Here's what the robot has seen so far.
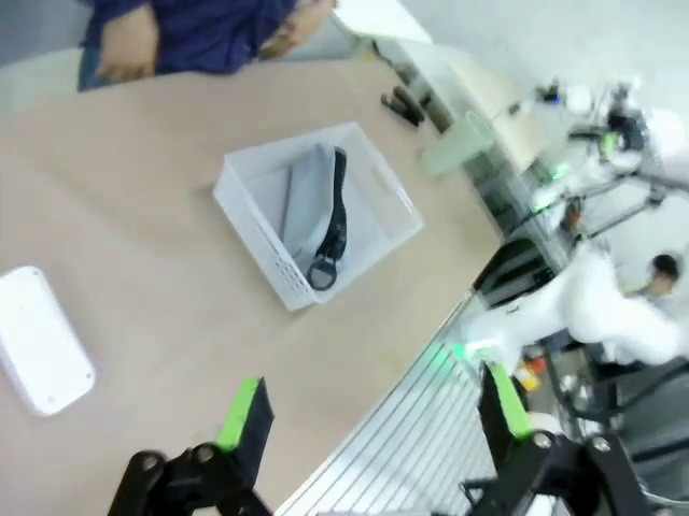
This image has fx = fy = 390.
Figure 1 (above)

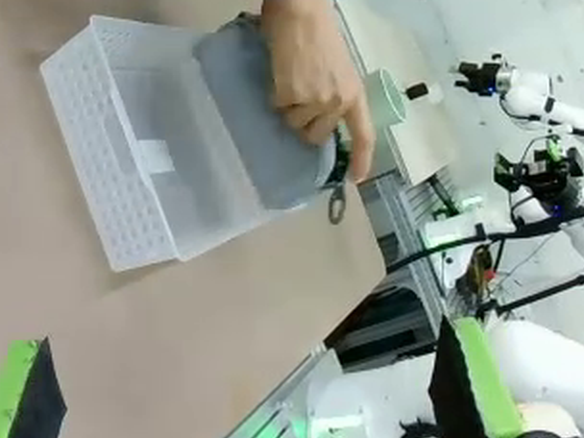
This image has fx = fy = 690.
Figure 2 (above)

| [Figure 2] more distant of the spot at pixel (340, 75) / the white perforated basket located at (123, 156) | The spot at pixel (340, 75) |
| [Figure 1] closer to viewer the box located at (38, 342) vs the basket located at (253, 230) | The box |
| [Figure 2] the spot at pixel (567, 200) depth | 116.3 cm |
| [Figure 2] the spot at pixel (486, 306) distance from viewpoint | 276.6 cm |
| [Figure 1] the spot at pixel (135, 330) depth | 37.9 cm |
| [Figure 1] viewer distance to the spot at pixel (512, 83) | 312.2 cm |
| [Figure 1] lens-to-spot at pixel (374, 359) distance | 59.0 cm |
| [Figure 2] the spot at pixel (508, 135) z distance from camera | 390.6 cm |
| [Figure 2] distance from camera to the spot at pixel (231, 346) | 71.2 cm |
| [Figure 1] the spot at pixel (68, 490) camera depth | 26.5 cm |
